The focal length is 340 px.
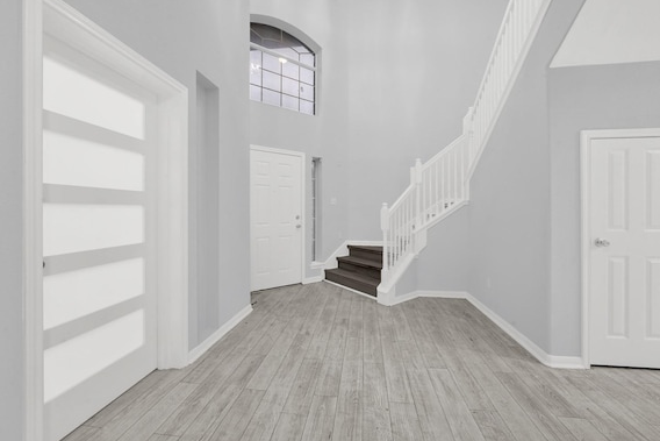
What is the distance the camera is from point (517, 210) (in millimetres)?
3101

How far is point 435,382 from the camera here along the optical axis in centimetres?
230

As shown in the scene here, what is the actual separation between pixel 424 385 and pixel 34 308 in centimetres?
214

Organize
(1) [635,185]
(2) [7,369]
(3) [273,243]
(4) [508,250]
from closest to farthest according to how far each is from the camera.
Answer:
1. (2) [7,369]
2. (1) [635,185]
3. (4) [508,250]
4. (3) [273,243]

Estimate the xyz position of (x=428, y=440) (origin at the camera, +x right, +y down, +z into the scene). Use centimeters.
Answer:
(49, 110, 171)

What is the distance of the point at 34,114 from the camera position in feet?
4.53

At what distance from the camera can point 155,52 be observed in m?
2.20

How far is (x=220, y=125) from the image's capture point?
322cm

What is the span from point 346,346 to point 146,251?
5.75 feet

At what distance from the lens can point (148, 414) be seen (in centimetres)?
195

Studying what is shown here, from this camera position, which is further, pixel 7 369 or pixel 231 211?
pixel 231 211

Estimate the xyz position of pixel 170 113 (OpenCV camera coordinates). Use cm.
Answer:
(-117, -78, 249)

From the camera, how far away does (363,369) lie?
8.21 ft

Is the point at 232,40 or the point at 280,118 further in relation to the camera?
the point at 280,118

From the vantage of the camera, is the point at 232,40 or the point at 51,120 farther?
the point at 232,40

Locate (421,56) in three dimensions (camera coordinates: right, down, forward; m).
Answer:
(1.65, -2.97, 6.08)

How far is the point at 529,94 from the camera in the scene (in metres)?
2.78

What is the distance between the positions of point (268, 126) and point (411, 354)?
384 centimetres

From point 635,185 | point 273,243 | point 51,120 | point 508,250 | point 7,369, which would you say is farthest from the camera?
point 273,243

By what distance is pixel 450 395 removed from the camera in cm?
213

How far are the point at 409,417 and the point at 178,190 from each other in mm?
2124

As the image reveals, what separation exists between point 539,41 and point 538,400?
2.53 metres

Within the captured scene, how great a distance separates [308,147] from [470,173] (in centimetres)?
261
